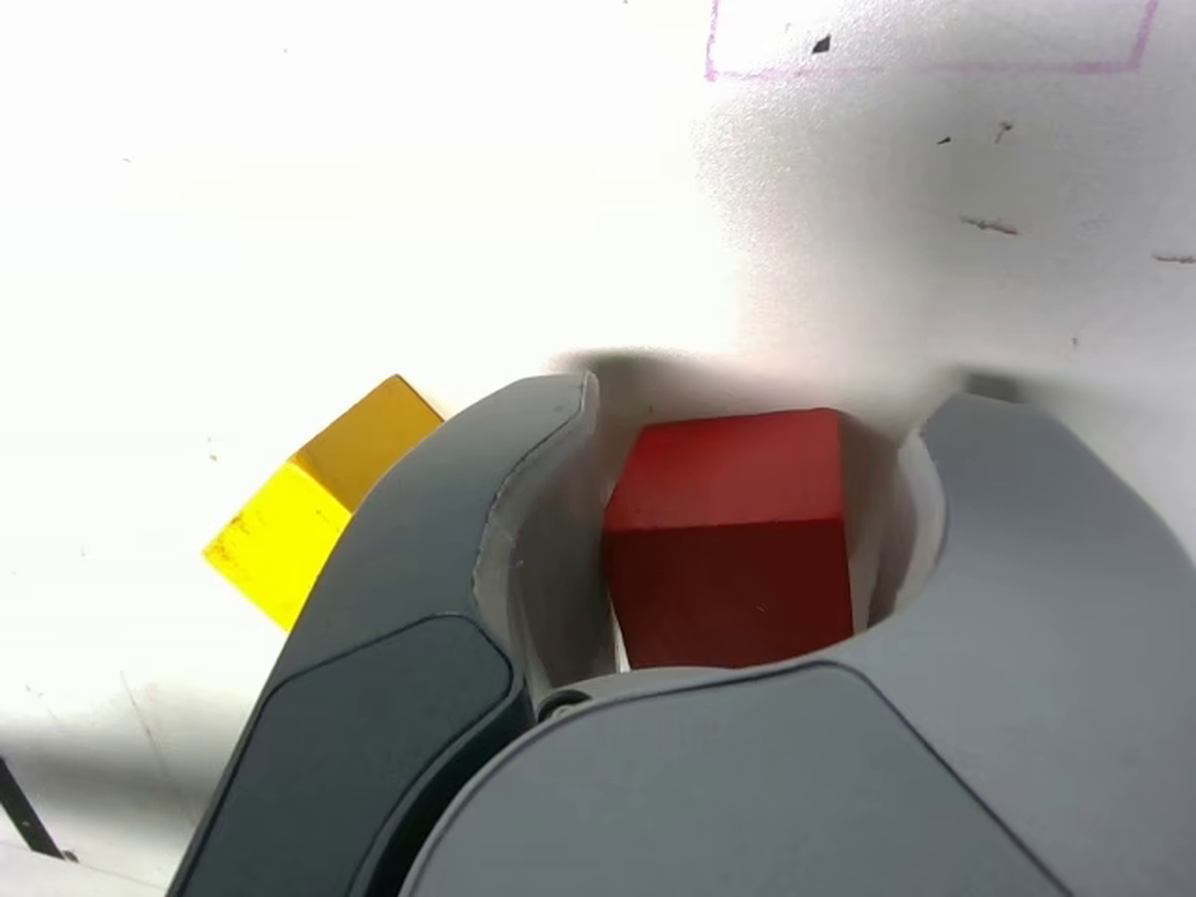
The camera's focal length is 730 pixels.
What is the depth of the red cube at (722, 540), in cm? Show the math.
Physical size ≈ 3.8 cm
Edge pixels: (602, 547), (846, 534)
Apparent size = √((846 − 602)² + (547 − 534)²) = 244 px
Depth = focal length × physical size / apparent size = 730 × 3.8 / 244 = 11.4 cm
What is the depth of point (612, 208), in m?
0.136
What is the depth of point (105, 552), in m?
0.224
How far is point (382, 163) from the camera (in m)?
0.143
